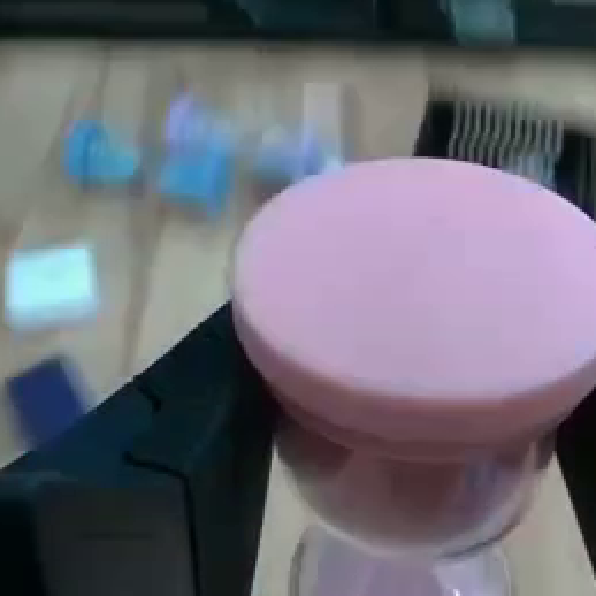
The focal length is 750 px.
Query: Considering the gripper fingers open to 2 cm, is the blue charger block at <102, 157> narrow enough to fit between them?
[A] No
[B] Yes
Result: A
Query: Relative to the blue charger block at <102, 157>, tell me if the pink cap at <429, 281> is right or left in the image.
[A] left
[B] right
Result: B
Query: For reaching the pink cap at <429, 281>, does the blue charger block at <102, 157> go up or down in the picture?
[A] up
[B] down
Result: B
